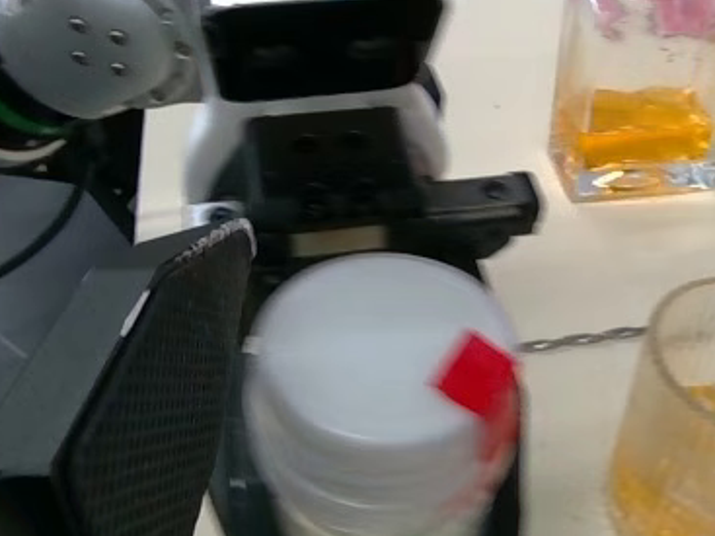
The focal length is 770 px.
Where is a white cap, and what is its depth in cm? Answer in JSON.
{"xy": [357, 441], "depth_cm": 9.2}
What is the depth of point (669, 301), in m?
0.25
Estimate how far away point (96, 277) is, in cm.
7.6
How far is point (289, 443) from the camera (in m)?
0.10
